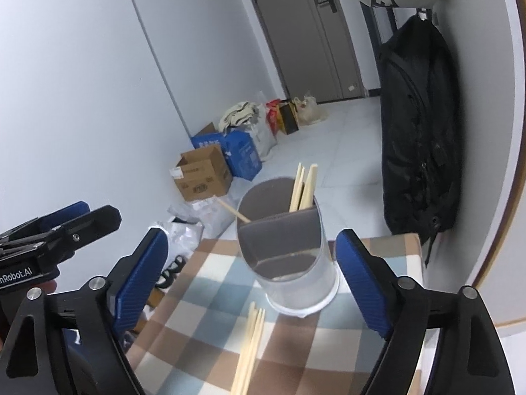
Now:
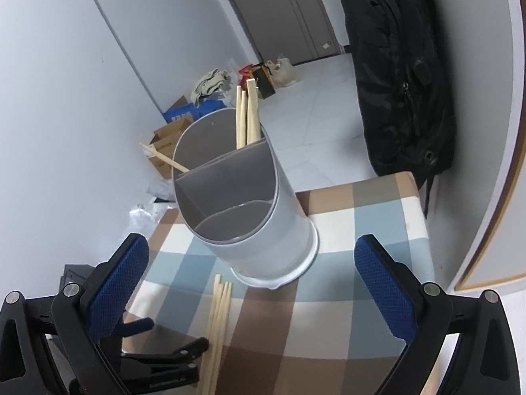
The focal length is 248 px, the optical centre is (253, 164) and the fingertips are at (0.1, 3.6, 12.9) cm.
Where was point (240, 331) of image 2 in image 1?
[271, 347]
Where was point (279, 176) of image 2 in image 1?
[325, 238]
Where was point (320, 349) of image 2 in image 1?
[334, 363]
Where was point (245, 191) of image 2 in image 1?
[295, 244]
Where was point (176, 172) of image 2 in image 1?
[239, 221]
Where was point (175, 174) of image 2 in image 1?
[238, 221]
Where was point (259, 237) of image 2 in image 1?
[302, 279]
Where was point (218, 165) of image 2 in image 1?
[276, 222]
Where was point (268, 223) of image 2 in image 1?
[311, 271]
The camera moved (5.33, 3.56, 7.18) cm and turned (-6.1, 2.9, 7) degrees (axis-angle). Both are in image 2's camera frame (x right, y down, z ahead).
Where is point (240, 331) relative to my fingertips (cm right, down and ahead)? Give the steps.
In image 1: (271, 347)
Lens distortion: too large to triangulate
Estimated depth ≈ 22.7 cm
Right of the camera ≈ -1.4 cm
Down from the camera ≈ 18.3 cm
From the fingertips = (right, down, depth) - fingertips = (-1.4, 18.3, 22.7) - (0.1, 3.6, 12.9) = (-1.5, 14.7, 9.8) cm
Would closing now pinch that exact spot? no
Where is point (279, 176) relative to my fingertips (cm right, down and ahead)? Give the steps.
In image 1: (325, 238)
Lens distortion: too large to triangulate
Estimated depth ≈ 20.9 cm
Right of the camera = (x - centre x) * depth / focal length = (279 - 253) * 20.9 / 248 = 2.2 cm
Down from the camera = (y - centre y) * depth / focal length = (176 - 164) * 20.9 / 248 = 1.0 cm
From the fingertips = (right, down, depth) - fingertips = (2.2, 1.0, 20.9) - (0.1, 3.6, 12.9) = (2.1, -2.6, 8.0) cm
Would closing now pinch that exact spot? no
